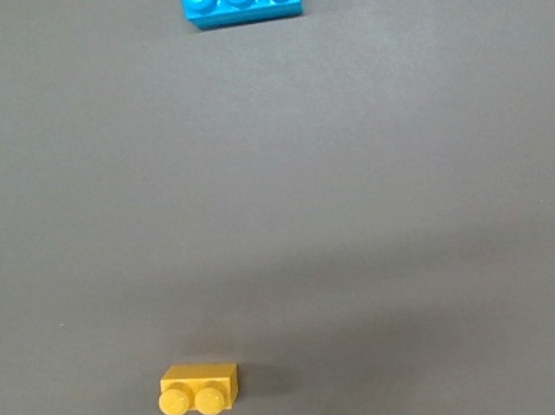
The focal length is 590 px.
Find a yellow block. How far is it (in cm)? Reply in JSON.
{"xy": [205, 388], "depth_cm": 51.8}
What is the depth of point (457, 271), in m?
0.56
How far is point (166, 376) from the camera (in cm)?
53.2
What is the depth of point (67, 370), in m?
0.56
